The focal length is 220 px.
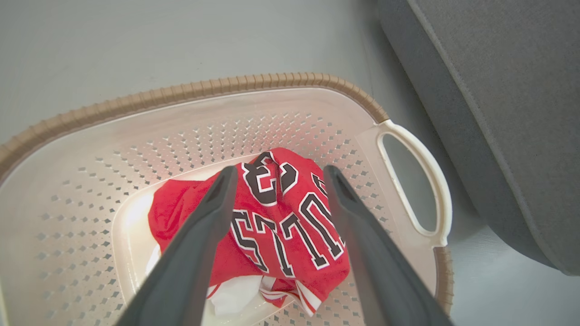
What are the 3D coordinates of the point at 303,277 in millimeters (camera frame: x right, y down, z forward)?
(12, 108, 194)

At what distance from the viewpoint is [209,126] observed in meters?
0.201

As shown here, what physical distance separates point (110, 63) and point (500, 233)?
621 millimetres

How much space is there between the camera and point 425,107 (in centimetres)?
36.4

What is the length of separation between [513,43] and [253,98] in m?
0.297

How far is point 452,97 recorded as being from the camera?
1.022 feet

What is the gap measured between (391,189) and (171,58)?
0.345 m

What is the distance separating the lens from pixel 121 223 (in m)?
0.240

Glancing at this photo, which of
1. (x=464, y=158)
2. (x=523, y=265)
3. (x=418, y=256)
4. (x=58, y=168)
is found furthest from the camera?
(x=523, y=265)

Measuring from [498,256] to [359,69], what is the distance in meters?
0.448

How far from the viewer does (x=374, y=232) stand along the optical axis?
61 millimetres

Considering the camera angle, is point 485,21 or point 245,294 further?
point 485,21

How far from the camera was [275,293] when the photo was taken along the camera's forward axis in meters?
0.225

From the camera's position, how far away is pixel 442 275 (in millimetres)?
166

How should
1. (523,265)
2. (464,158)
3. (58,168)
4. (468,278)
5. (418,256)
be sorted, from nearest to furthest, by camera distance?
1. (58,168)
2. (418,256)
3. (464,158)
4. (468,278)
5. (523,265)

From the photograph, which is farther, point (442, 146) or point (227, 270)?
point (442, 146)

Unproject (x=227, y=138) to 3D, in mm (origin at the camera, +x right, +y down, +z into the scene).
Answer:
(-66, -18, 233)

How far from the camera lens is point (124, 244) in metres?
0.235

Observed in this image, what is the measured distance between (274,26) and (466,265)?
54.9 cm

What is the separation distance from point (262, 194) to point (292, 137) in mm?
81

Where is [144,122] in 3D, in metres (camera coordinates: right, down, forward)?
(-0.108, -0.025, 0.161)

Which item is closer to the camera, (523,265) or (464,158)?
(464,158)

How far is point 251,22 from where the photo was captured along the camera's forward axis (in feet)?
1.271
